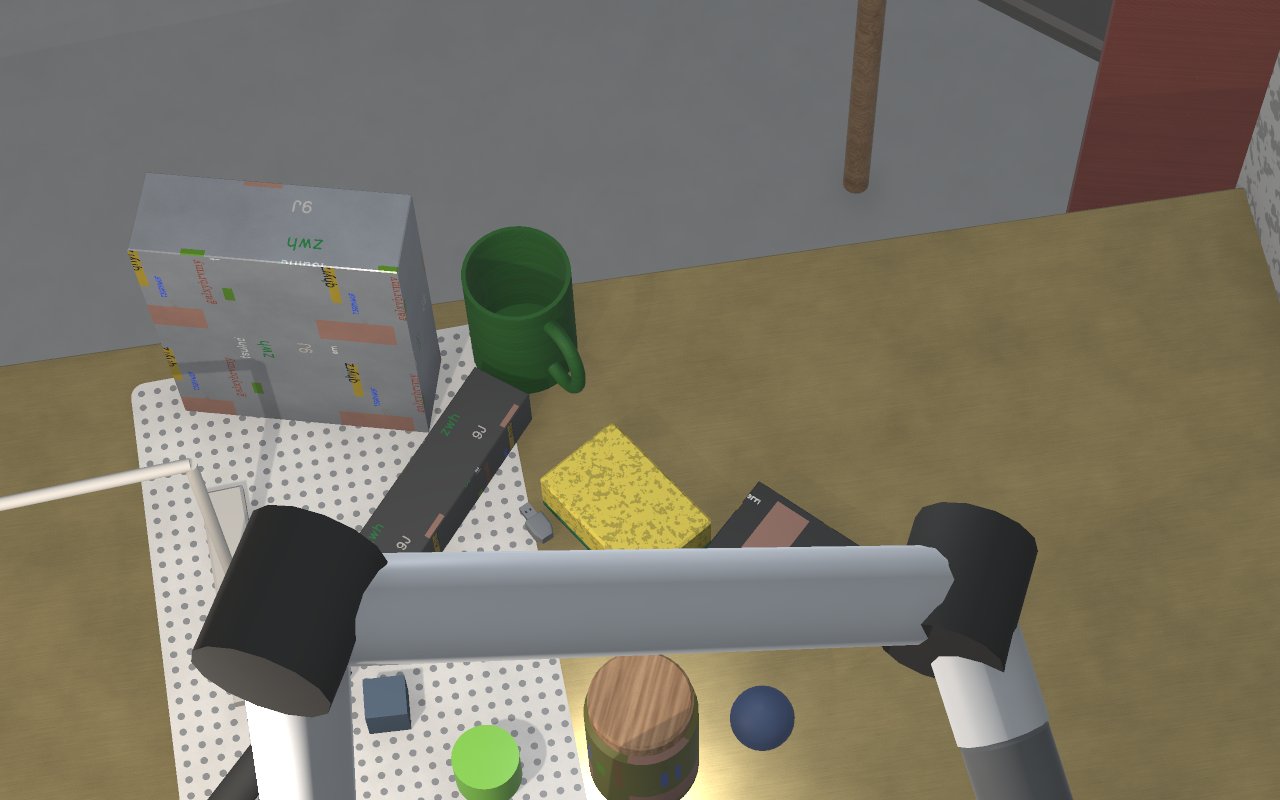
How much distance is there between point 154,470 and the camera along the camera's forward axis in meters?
1.646

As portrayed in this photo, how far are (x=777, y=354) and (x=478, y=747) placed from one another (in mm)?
373

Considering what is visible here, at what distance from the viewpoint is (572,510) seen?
5.956 ft

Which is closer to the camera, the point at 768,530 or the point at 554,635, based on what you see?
the point at 554,635

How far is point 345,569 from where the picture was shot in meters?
1.091

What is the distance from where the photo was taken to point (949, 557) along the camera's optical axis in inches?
49.71

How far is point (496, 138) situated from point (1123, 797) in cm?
138.5

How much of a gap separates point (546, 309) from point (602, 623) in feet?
2.211

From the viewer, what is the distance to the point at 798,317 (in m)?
1.926

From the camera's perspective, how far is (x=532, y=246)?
6.098ft

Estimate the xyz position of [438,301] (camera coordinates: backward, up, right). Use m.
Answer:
(-2.832, 0.105, -0.214)

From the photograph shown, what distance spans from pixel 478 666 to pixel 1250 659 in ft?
1.705

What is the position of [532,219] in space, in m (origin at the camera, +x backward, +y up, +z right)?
(-2.878, 0.195, -0.116)

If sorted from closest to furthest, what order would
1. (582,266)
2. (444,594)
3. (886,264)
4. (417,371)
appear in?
(444,594), (417,371), (886,264), (582,266)

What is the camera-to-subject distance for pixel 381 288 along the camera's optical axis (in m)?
1.713

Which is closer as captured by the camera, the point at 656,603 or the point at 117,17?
the point at 656,603

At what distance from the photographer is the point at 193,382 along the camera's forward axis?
1859mm
